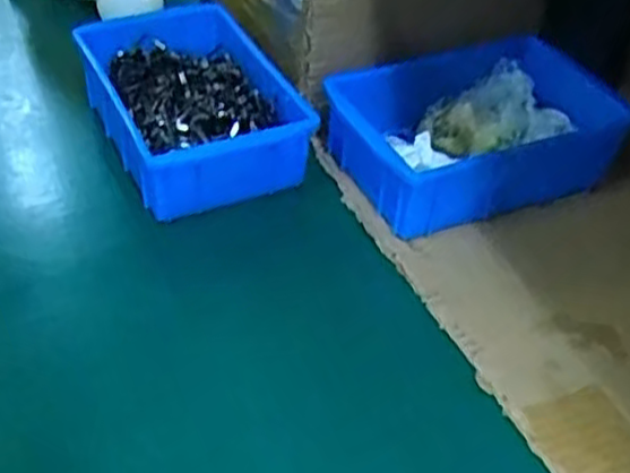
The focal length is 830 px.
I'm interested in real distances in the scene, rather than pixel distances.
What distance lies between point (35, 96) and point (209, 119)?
0.196 metres

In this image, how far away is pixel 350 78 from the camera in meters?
0.648

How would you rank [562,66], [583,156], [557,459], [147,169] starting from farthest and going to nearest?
[562,66] → [583,156] → [147,169] → [557,459]

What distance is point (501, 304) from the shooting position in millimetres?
555

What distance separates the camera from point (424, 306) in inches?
21.81

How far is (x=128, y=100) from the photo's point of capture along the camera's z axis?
25.39 inches

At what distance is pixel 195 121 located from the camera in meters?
0.622

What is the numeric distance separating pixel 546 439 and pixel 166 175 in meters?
0.297

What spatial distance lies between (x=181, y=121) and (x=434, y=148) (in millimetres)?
190

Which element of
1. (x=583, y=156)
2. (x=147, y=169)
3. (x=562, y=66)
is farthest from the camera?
(x=562, y=66)

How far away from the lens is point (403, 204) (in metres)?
0.573

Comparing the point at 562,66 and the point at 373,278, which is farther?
the point at 562,66

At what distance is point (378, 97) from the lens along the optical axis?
2.187ft

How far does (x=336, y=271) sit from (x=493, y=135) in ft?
0.569

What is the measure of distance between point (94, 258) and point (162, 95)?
14.7 cm

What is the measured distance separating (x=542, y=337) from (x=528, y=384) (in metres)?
0.039

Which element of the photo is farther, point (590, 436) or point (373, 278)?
point (373, 278)

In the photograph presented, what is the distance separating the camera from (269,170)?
2.024ft

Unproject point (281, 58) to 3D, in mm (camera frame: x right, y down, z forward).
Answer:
(-28, -142, 664)

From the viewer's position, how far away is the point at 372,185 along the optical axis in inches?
23.53

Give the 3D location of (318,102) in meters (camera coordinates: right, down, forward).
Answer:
(0.002, -0.106, 0.660)

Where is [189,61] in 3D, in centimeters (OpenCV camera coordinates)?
(-10.2, -14.2, 67.0)

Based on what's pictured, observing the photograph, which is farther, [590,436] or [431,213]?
[431,213]
